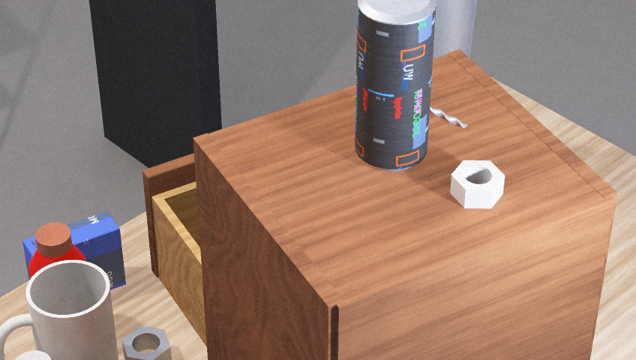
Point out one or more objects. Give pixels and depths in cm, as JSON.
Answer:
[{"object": "nut", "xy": [477, 184], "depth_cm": 108.2}]

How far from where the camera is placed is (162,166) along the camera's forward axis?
4.379 feet

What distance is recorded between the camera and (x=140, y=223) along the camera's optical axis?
147.9 cm

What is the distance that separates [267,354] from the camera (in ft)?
3.703

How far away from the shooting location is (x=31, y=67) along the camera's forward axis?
3298 millimetres

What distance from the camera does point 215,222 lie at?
113.8 cm

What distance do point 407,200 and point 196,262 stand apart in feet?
0.907

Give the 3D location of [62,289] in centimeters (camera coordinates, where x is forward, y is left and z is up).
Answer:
(128.4, 21.6, -9.2)

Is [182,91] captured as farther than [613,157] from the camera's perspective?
Yes

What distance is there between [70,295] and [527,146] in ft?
1.386

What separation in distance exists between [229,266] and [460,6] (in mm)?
356

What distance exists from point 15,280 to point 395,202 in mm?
1826

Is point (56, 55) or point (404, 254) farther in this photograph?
point (56, 55)

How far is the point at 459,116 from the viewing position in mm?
1144

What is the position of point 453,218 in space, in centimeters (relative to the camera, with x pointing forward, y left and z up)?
(105.4, -9.4, -2.7)

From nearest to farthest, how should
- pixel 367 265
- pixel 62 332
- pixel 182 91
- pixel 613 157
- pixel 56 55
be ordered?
pixel 367 265
pixel 62 332
pixel 613 157
pixel 182 91
pixel 56 55

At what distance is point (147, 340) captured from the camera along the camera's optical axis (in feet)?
4.403

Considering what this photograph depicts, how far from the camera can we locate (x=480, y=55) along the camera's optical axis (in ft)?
10.930
